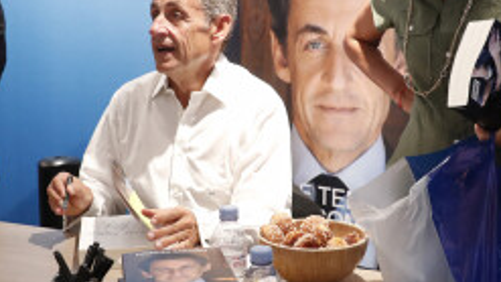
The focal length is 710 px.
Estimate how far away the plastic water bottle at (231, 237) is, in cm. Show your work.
Edges: (237, 207), (237, 277)
Physical size ≈ 16.5 cm
Size in the image = 277 − 207 = 70 px
Distance from the camera = focal length × physical size / size in the image = 710 × 16.5 / 70 = 167.4 cm
